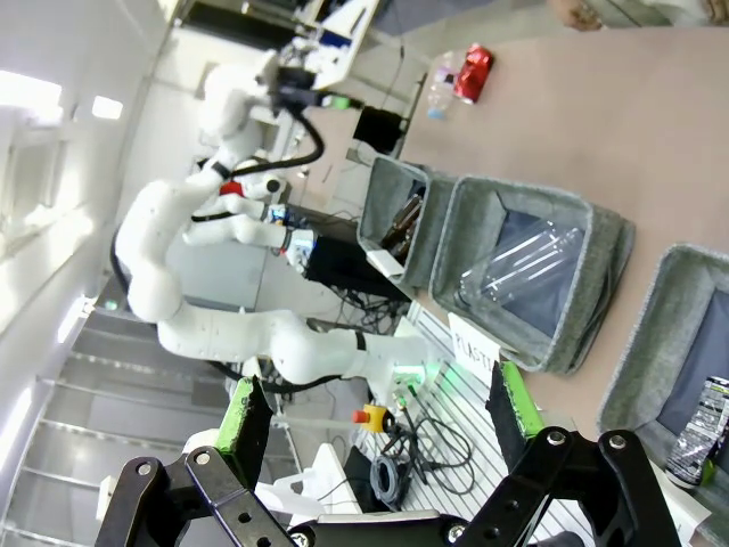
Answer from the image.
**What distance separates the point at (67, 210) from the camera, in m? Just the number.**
2.95

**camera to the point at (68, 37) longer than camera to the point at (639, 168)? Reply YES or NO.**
YES

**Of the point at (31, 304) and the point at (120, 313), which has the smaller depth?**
point at (31, 304)

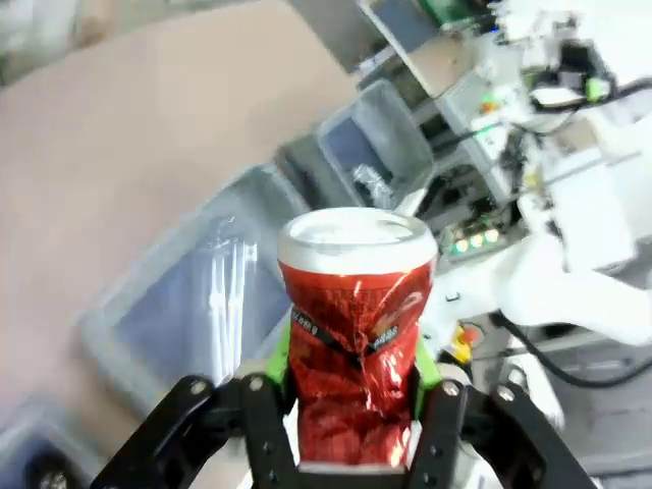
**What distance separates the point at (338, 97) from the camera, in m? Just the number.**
0.75

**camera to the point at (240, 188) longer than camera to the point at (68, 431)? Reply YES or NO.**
YES

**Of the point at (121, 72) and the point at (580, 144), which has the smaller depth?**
point at (121, 72)

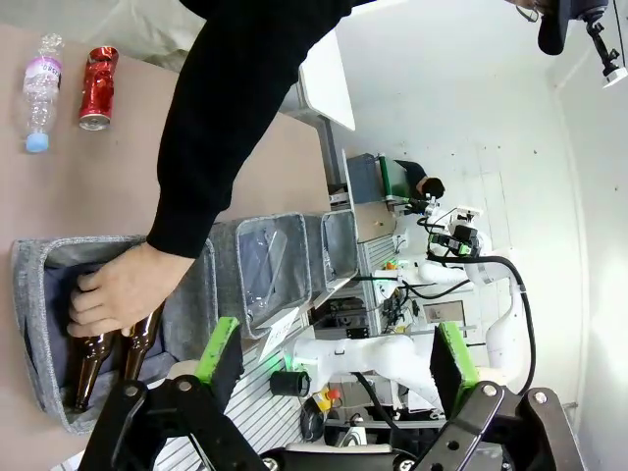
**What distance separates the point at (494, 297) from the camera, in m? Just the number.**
3.24

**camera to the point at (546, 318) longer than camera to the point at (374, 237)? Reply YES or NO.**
YES

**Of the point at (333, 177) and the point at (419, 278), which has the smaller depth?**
point at (419, 278)

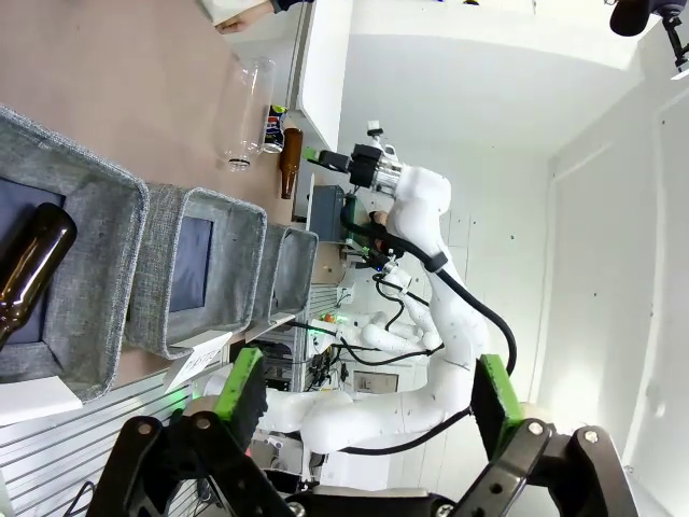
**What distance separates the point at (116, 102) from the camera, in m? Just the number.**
0.41

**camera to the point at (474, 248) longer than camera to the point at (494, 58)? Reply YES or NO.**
YES

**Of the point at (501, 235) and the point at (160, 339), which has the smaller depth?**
point at (160, 339)

